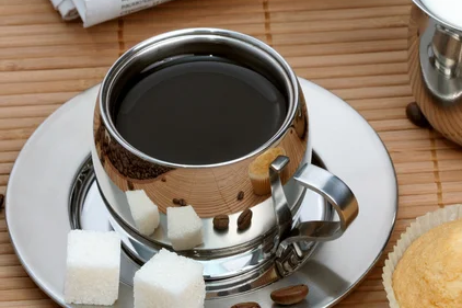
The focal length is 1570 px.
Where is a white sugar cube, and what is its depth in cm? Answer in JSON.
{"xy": [92, 267], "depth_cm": 48.6}
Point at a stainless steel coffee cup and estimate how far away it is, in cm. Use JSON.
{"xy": [221, 173], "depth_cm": 47.3}
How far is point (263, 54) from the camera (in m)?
0.507
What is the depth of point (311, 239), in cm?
50.4
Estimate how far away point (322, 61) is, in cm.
60.3
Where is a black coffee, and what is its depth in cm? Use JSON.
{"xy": [199, 110], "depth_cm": 49.2}
